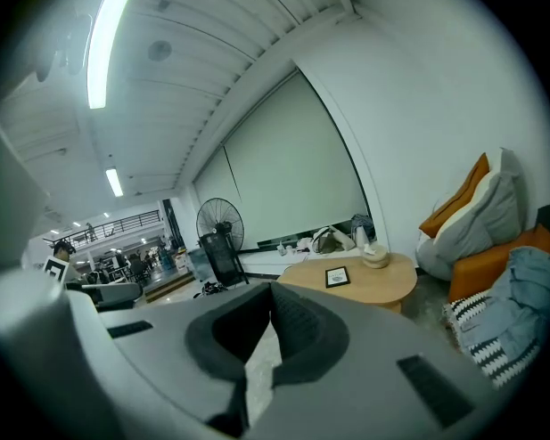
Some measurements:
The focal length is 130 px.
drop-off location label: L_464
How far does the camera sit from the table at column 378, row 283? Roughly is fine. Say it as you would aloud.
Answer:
Two feet
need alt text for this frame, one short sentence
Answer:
Fisheye view from a gripper facing a lounge corner with a wooden table, a black fan and an orange seat.
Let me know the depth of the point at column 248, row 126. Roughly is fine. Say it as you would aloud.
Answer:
Six feet
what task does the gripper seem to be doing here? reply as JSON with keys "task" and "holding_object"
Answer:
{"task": "unclear, maybe approaching the low wooden table", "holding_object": false}
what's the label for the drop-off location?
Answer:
The drop-off location label is L_464.
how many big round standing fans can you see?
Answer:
just one
